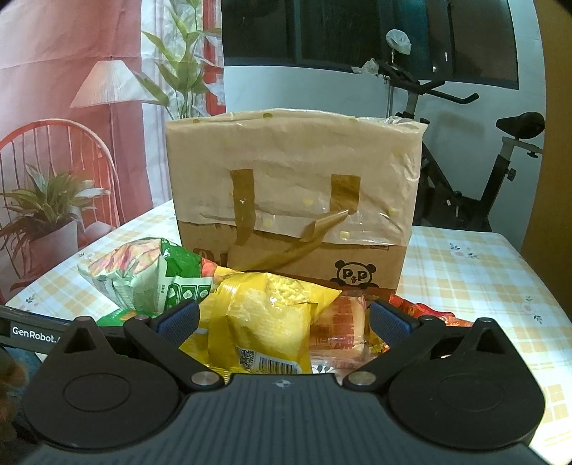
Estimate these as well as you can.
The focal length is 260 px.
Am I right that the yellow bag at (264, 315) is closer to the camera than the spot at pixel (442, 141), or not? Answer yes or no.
yes
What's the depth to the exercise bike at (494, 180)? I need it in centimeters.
approximately 83.5 centimeters
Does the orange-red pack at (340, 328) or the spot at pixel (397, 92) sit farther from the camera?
the spot at pixel (397, 92)
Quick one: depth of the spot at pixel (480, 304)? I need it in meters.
approximately 0.283 meters
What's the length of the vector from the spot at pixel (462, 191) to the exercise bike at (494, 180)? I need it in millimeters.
approximately 417 millimeters
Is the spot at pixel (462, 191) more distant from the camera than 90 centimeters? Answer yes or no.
yes
